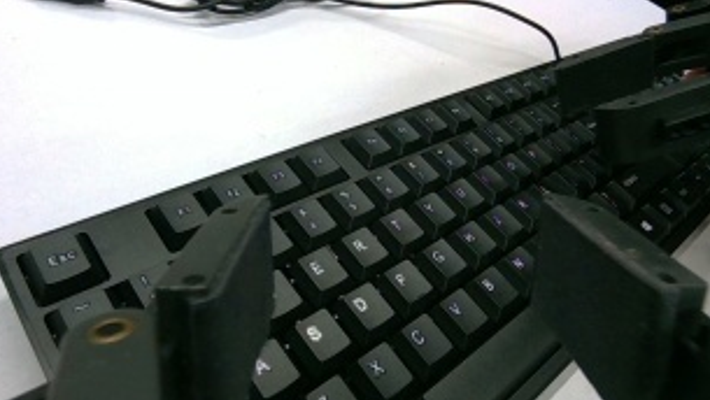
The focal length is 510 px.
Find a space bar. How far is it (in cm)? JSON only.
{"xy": [466, 396], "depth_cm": 15.3}
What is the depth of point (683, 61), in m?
0.22
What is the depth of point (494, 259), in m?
0.20
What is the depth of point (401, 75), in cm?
30.3
